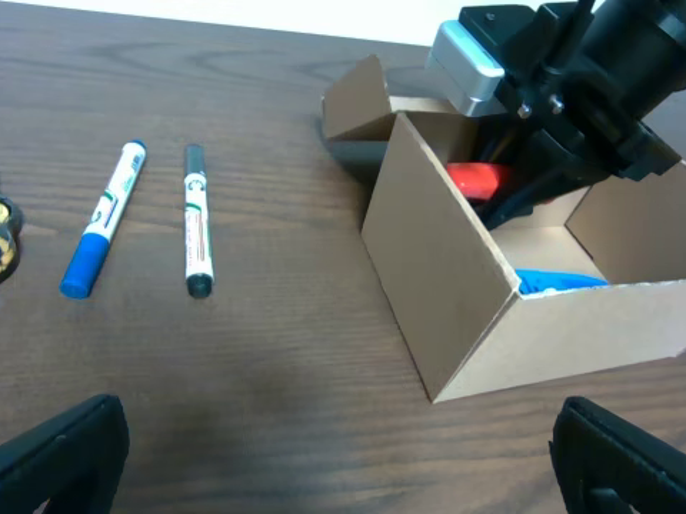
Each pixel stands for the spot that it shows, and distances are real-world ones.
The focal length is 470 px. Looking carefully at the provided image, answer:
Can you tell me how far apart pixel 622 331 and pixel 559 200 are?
149 millimetres

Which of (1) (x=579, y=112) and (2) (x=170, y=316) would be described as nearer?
(1) (x=579, y=112)

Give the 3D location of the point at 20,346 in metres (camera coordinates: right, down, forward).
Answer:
(-0.162, 0.045, 0.229)

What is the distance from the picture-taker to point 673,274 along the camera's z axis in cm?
31.7

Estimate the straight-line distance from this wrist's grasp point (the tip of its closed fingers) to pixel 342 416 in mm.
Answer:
152

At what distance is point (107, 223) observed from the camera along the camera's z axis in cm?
27.8

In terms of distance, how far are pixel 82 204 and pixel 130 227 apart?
3.9 cm

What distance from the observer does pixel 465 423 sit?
25.1cm

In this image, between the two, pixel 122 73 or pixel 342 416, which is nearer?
pixel 342 416

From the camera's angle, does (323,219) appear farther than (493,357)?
Yes

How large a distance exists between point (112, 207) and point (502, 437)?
0.872 ft

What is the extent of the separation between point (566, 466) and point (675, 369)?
11.22 inches

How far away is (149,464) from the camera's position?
205 mm

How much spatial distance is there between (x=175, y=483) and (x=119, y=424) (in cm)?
12.9

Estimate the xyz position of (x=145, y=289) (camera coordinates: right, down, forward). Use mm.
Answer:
(-115, 19, 268)

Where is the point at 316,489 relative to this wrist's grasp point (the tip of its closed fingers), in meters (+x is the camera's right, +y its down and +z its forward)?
(-0.010, 0.073, 0.117)

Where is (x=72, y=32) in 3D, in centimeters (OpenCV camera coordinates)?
(-27.2, -22.6, 45.8)

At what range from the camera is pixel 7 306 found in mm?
242

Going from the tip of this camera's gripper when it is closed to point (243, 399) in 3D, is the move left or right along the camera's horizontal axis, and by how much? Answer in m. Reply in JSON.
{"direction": "left", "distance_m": 0.048}

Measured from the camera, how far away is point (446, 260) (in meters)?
0.24

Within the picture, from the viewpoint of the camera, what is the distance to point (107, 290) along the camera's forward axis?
0.26 m

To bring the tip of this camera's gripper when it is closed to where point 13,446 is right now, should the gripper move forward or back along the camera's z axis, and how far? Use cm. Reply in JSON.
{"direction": "back", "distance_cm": 2.6}

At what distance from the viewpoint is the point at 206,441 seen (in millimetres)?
216

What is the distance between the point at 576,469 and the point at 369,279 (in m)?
0.23

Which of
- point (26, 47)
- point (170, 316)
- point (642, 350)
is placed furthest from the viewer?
point (26, 47)

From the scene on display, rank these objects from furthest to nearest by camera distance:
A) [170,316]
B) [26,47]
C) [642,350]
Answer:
[26,47]
[642,350]
[170,316]

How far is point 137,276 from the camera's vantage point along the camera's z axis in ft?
0.90
